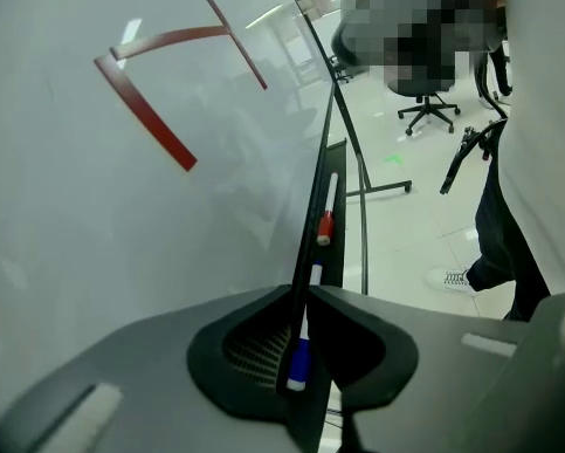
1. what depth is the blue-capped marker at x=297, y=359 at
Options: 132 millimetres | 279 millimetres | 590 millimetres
132 millimetres
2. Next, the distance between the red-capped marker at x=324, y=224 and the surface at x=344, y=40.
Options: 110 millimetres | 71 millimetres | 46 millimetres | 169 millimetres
169 millimetres
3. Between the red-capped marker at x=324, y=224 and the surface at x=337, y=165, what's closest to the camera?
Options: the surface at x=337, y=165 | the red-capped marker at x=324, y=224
the red-capped marker at x=324, y=224
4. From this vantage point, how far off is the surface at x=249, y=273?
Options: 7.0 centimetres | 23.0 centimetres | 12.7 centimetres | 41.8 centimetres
12.7 centimetres
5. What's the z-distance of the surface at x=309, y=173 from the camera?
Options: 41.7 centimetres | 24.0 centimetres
24.0 centimetres
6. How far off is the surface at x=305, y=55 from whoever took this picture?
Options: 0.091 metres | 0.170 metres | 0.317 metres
0.317 metres
